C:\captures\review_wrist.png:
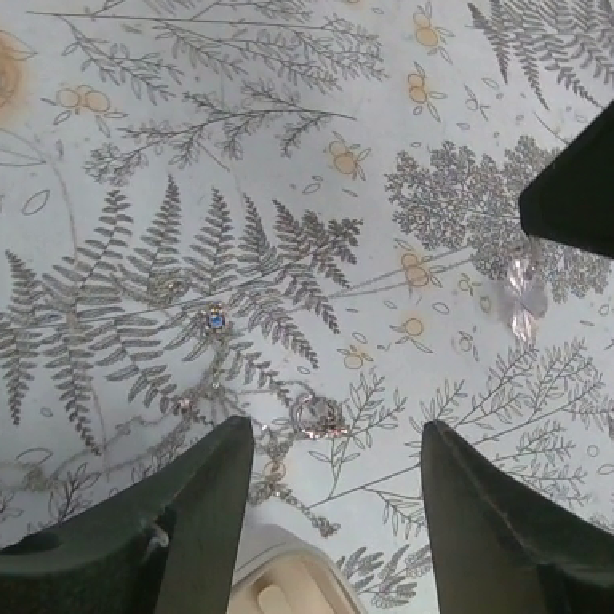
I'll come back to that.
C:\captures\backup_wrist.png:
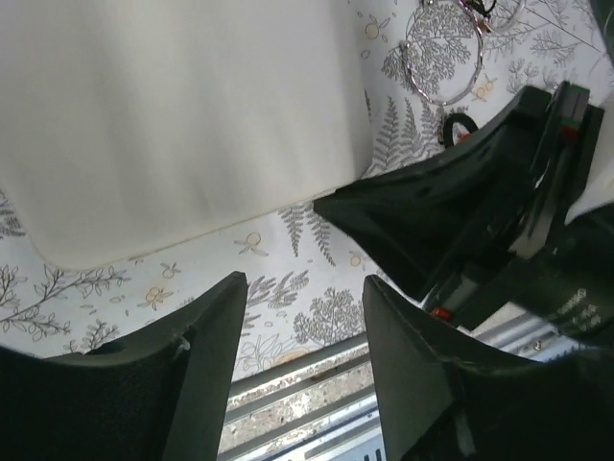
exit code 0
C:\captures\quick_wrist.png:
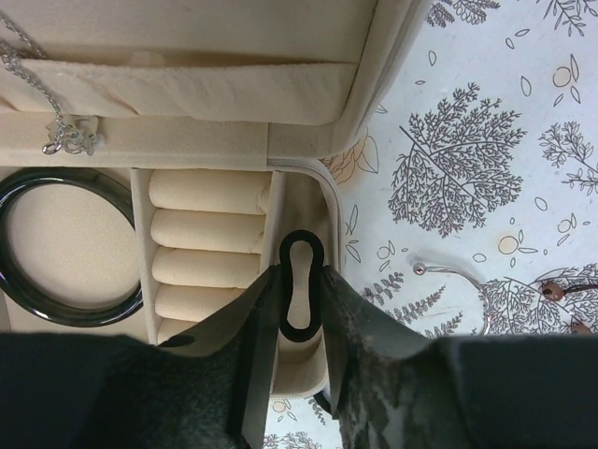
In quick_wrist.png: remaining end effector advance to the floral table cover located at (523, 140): 0.044 m
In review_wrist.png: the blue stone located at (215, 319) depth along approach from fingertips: 0.084 m
